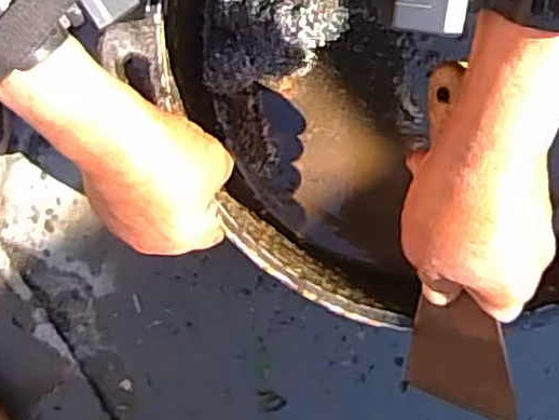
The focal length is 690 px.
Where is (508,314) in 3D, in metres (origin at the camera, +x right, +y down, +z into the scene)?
(0.121, 0.053, 0.392)

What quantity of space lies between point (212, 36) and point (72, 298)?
279 mm

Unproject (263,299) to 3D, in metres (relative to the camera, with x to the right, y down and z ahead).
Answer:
(-0.016, 0.078, 0.639)

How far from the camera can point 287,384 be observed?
2.090 feet

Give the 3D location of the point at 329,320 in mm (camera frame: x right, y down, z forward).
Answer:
(43, 95, 641)

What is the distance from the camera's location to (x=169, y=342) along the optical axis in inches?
24.92

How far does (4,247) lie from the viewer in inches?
24.56

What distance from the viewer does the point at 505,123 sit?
0.316 m

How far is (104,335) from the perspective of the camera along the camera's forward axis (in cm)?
62.9

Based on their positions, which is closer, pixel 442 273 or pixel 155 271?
pixel 442 273

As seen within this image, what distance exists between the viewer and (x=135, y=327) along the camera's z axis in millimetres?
629

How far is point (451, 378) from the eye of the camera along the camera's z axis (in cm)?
44.5

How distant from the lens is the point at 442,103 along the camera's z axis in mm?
392

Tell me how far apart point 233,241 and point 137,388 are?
0.249 metres

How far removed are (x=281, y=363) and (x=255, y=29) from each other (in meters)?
0.310

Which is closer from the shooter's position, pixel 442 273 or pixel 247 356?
pixel 442 273

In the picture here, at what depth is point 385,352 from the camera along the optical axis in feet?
2.114

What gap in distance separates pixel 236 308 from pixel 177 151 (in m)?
0.280

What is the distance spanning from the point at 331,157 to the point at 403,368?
0.228m

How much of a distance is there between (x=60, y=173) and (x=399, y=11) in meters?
0.426
